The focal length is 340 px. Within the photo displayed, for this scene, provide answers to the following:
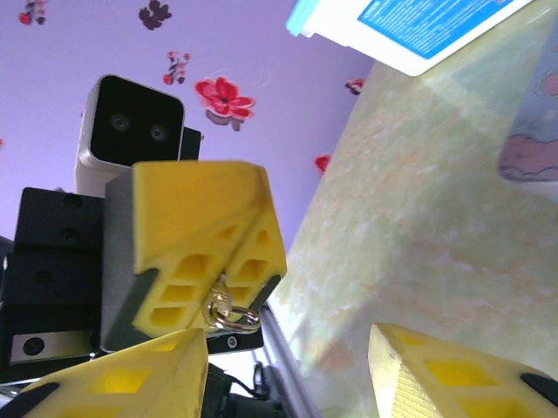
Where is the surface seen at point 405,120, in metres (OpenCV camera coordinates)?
(0.158, -0.113, 0.429)

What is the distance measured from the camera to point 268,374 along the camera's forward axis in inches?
18.34

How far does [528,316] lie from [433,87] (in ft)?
0.951

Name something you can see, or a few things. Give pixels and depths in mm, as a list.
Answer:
- key (228,312): 112 mm

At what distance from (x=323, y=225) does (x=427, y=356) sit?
1.521ft

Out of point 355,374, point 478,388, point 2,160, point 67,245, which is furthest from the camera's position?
point 2,160

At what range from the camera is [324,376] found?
363 millimetres

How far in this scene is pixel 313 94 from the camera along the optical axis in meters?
0.692

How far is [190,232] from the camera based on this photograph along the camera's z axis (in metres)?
0.088

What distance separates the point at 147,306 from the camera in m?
0.098

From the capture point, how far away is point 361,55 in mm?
704

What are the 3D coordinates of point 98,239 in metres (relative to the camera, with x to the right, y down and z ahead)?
(-0.073, 0.012, 0.134)

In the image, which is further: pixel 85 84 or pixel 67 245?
pixel 85 84

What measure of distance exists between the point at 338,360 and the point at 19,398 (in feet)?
1.093

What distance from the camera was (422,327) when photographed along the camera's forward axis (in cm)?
26.6

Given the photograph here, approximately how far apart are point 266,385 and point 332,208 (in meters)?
0.269

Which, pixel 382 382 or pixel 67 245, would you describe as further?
pixel 67 245

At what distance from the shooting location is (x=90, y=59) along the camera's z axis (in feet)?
1.990
